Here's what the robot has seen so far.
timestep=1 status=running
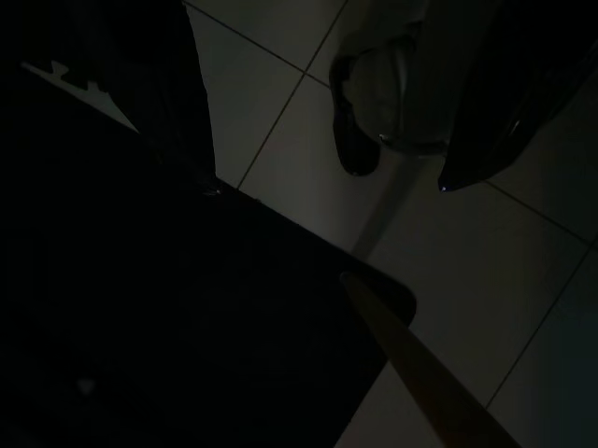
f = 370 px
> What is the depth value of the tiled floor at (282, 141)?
Roughly 62.7 centimetres.
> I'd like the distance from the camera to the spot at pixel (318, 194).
Roughly 63.8 centimetres.
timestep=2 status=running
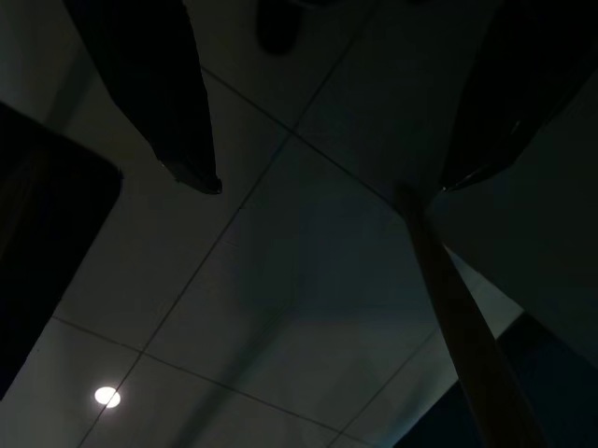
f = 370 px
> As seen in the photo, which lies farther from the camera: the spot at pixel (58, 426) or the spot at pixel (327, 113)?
The spot at pixel (58, 426).
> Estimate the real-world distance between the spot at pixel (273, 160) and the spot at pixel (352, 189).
Roughly 16.2 centimetres.
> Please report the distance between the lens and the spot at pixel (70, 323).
Roughly 76.0 centimetres.
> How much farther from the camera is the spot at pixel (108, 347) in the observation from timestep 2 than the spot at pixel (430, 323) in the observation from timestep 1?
14.3 centimetres.
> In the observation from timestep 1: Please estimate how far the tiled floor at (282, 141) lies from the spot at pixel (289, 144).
Roughly 1.3 centimetres.
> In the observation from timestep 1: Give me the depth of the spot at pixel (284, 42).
Roughly 61.1 centimetres.
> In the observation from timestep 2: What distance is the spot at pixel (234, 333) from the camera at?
Roughly 81.7 centimetres.
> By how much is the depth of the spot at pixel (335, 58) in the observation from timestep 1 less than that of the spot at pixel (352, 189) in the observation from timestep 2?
10.3 centimetres.
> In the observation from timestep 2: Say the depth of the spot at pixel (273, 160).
Roughly 67.5 centimetres.
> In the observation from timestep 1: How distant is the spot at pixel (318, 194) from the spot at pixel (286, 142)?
Roughly 10.3 centimetres.
